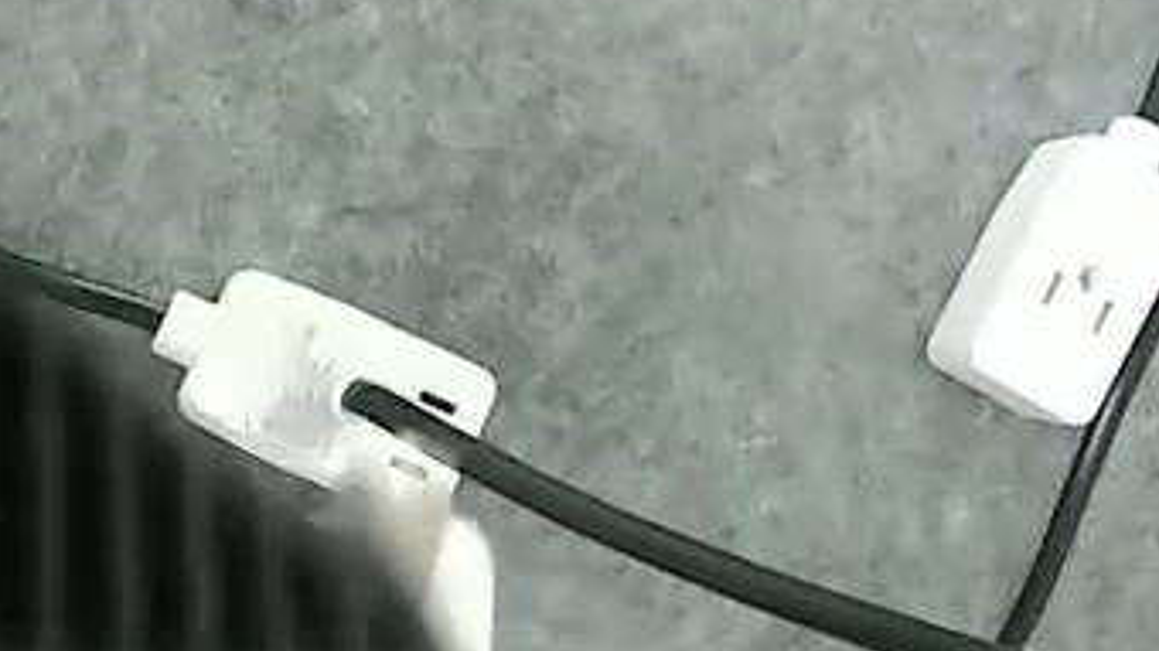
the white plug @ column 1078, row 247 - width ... 3.3 cm
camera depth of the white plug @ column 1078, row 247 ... 28.9 cm
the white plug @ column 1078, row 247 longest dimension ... 5.9 cm
